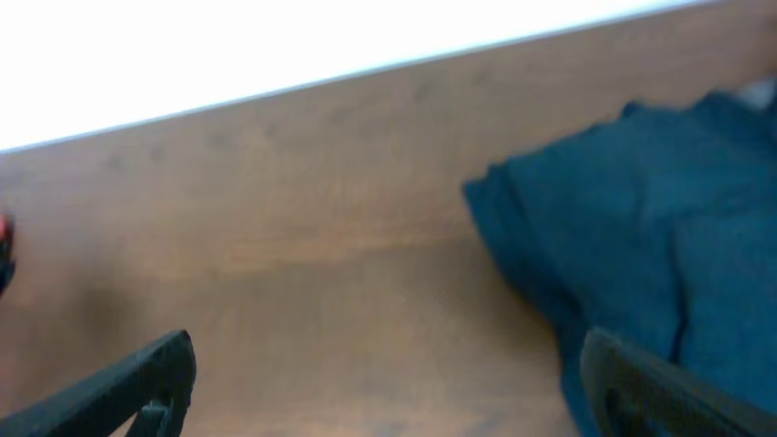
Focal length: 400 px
From the hand's current position, the cloth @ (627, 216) is to the right.
The approach-axis offset between the TCP and the cloth is 28.6cm.
